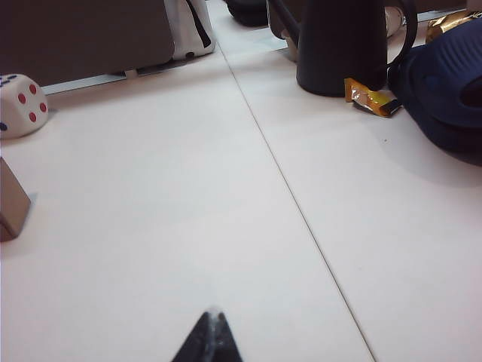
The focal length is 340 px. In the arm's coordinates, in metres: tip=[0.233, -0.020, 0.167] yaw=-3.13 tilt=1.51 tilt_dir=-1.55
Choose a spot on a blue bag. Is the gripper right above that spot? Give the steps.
Blue bag: pixel (444, 84)
Going straight down, the gripper lands: below the image
Offset right in the image ≈ 0.205 m
Offset up in the image ≈ 0.301 m
Image right, in the arm's axes = (cos(yaw), sin(yaw)) = (cos(-3.13), sin(-3.13)) = (-1.000, -0.012)
Image up, in the arm's axes = (-sin(yaw), cos(yaw)) = (0.012, -1.000)
Move = offset right · image right + offset up · image up = 0.205 · (-1.000, -0.012) + 0.301 · (0.012, -1.000) = (-0.201, -0.303) m
New position = tip + move = (0.233, -0.020) + (-0.201, -0.303) = (0.032, -0.323) m
Length of the move = √((-0.201)² + (-0.303)²) = 0.364 m
Lined up (within 0.02 m)? 0.364 ≥ 0.02, so no
